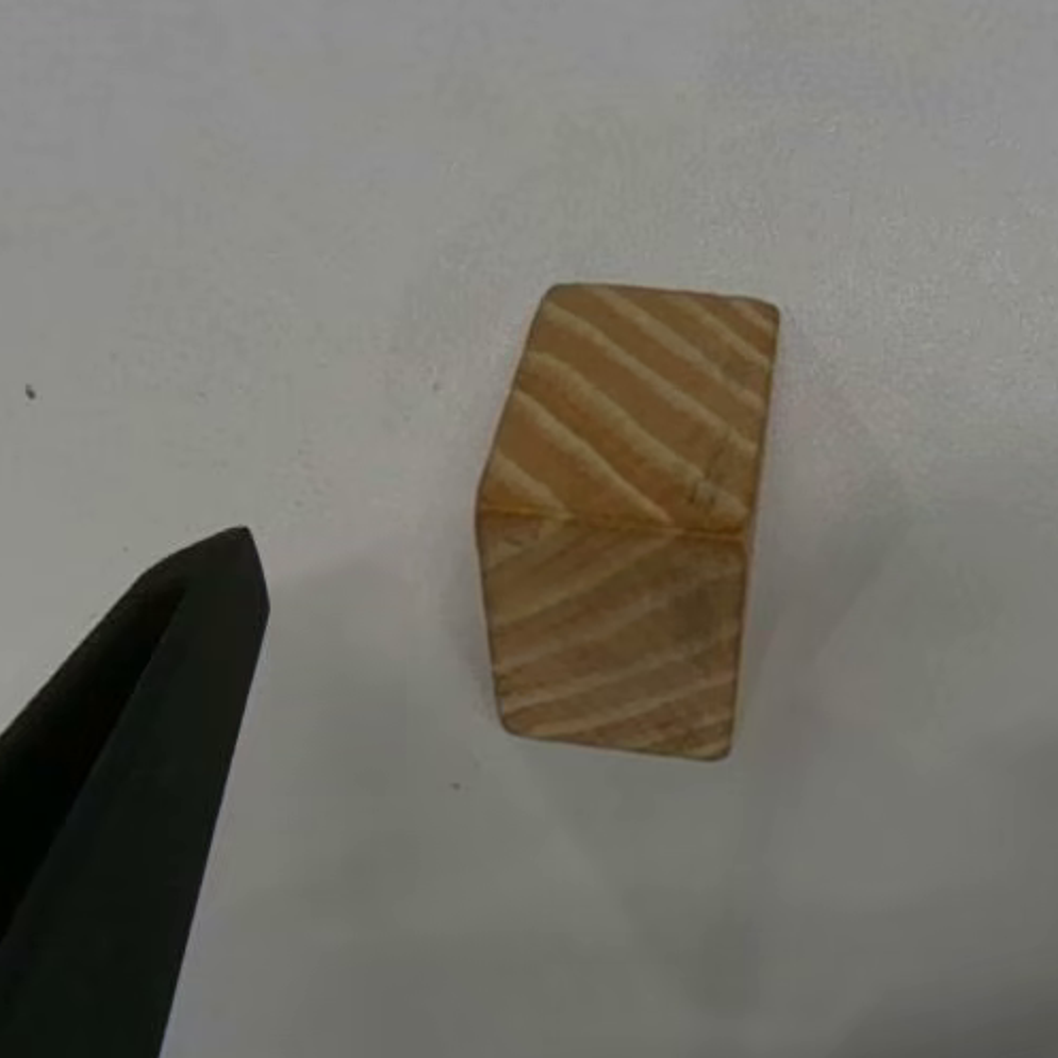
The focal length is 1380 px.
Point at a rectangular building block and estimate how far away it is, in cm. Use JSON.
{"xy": [626, 452], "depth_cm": 12.7}
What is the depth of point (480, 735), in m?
0.149
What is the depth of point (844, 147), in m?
0.142
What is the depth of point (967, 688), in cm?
14.5
